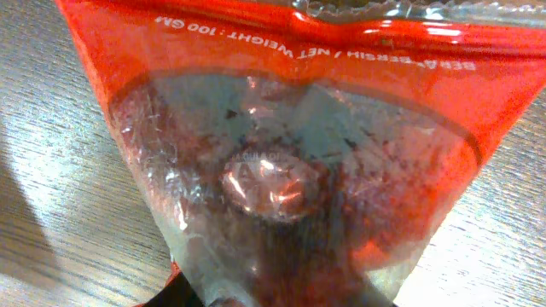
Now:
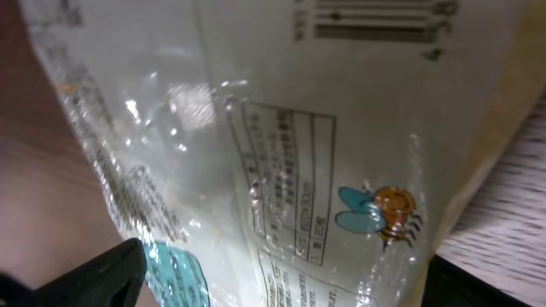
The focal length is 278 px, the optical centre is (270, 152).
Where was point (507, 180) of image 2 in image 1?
out of view
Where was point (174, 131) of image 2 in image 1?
out of view
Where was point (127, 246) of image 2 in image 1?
on the gripper
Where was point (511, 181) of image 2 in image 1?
out of view
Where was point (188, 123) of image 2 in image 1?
out of view
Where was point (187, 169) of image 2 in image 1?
out of view
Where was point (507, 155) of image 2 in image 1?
out of view
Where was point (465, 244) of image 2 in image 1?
out of view
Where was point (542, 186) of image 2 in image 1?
out of view
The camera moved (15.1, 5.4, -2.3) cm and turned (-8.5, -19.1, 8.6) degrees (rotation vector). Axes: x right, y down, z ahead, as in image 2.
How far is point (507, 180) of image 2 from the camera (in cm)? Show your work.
Match in image 1: out of view, so can't triangulate
Depth ≈ 7.0 cm
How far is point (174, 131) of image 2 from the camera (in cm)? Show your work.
Match in image 1: out of view, so can't triangulate
Depth ≈ 11.2 cm
